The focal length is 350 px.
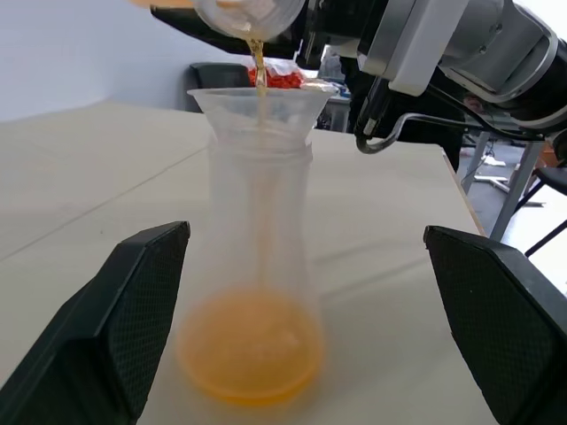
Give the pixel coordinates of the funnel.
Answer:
[258,106]

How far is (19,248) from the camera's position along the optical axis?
0.944ft

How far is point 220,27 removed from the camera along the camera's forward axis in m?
0.16

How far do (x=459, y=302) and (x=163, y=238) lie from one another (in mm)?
71

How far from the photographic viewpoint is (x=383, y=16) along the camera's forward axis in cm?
14.0

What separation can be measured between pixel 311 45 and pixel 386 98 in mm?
46

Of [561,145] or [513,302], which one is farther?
[561,145]

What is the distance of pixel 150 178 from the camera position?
44.8cm

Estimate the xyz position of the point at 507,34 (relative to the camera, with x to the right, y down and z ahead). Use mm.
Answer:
(125, -100, 193)

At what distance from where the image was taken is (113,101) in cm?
81.3

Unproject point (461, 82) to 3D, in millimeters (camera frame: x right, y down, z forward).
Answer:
(118, -87, 230)

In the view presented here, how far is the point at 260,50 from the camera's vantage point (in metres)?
0.17

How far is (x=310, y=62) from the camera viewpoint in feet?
0.58

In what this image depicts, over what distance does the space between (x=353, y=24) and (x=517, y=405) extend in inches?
6.13

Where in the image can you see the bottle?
(258, 266)

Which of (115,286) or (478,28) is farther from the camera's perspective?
(478,28)

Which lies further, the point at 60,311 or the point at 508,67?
the point at 508,67

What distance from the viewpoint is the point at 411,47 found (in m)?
0.14

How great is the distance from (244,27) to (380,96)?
6.9 cm
